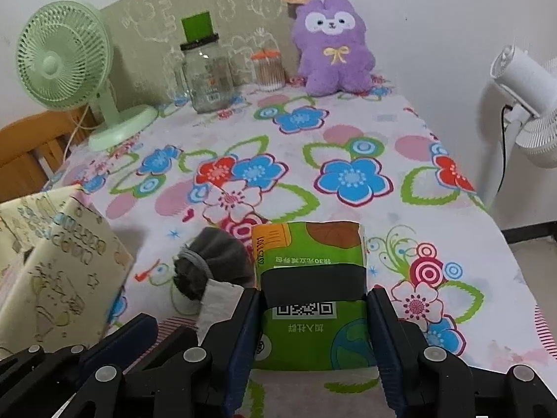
Question: How wide is the green tissue pack where the fingers would close on it?
Answer: 38 millimetres

Question: From this vantage point, how far off is the green tissue pack?
Answer: 114 millimetres

